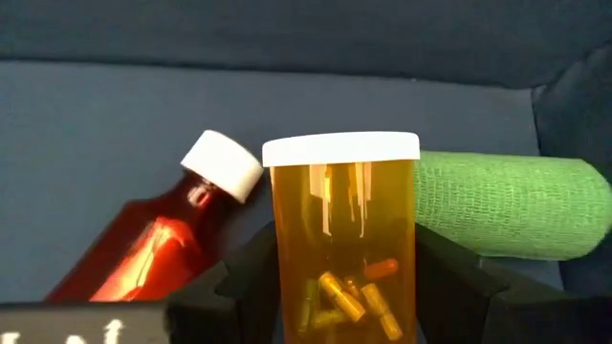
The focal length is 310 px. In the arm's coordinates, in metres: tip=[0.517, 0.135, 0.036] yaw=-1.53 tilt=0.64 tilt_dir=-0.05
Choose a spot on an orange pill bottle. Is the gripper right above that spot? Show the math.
Orange pill bottle: at (342, 240)
Going straight down, the gripper lands at: (337, 229)
Offset right in the image ≈ -0.003 m
Offset up in the image ≈ -0.007 m
Image right, in the arm's axes = (cos(yaw), sin(yaw)) = (cos(-1.53), sin(-1.53)) = (0.041, -0.999)
Image up, in the arm's axes = (-sin(yaw), cos(yaw)) = (0.999, 0.041)
Move = offset right · image right + offset up · image up = -0.003 · (0.041, -0.999) + (-0.007) · (0.999, 0.041) = (-0.007, 0.003) m
Goal = tip + move = (0.517, 0.135) + (-0.007, 0.003) = (0.510, 0.138) m
Length of the move = √((-0.007)² + 0.003²) = 0.008 m
Lined up (within 0.02 m)? 0.008 < 0.02, so yes
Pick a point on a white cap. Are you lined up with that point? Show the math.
White cap: at (339, 148)
Going straight down, the gripper lands at: (337, 229)
Offset right in the image ≈ -0.004 m
Offset up in the image ≈ 0.015 m
Image right, in the arm's axes = (cos(yaw), sin(yaw)) = (cos(-1.53), sin(-1.53)) = (0.041, -0.999)
Image up, in the arm's axes = (-sin(yaw), cos(yaw)) = (0.999, 0.041)
Move = offset right · image right + offset up · image up = -0.004 · (0.041, -0.999) + 0.015 · (0.999, 0.041) = (0.015, 0.005) m
Goal = tip + move = (0.517, 0.135) + (0.015, 0.005) = (0.532, 0.140) m
Length of the move = √(0.015² + 0.005²) = 0.016 m
Lined up (within 0.02 m)? 0.016 < 0.02, so yes
